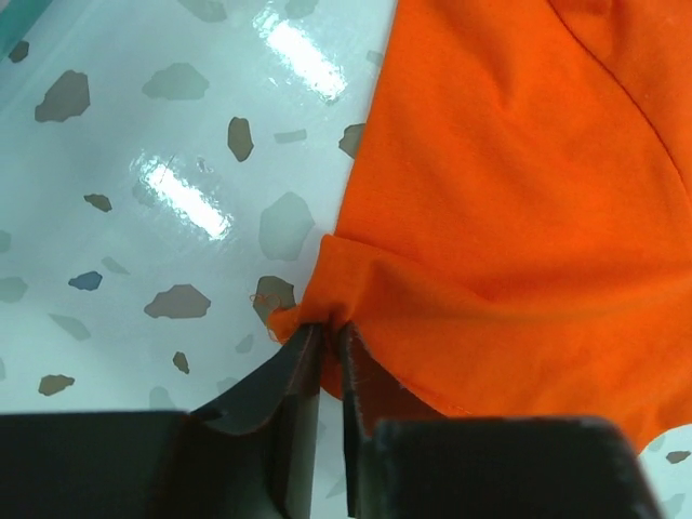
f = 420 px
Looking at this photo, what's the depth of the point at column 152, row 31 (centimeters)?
13.1 cm.
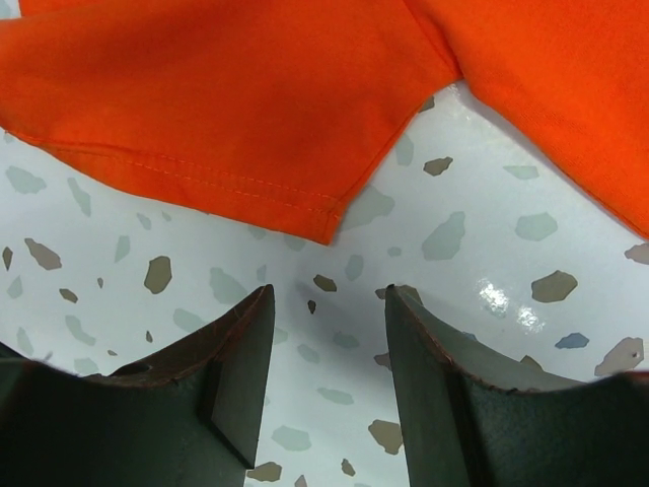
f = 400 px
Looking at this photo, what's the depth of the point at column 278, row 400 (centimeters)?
18.8 cm.
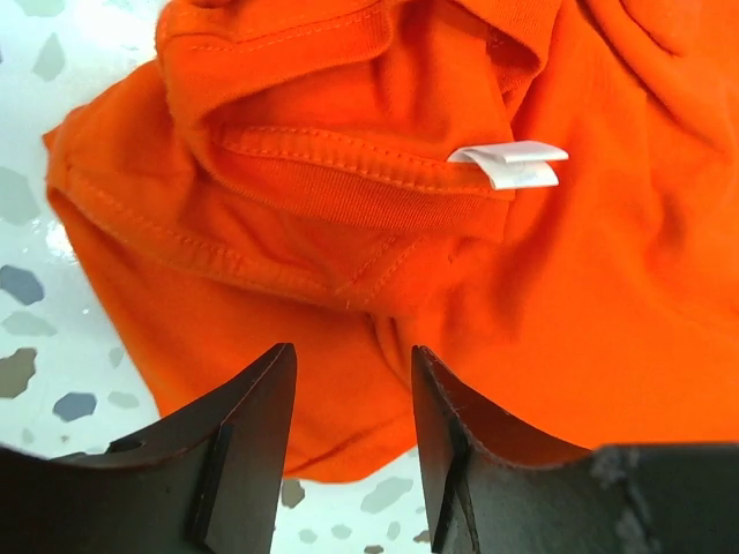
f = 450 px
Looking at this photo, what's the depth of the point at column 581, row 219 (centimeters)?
18.6 cm.
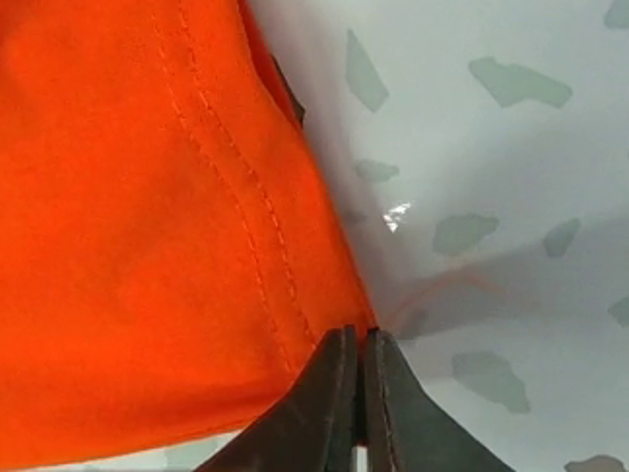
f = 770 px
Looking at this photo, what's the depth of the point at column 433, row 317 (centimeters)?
16.0 cm.
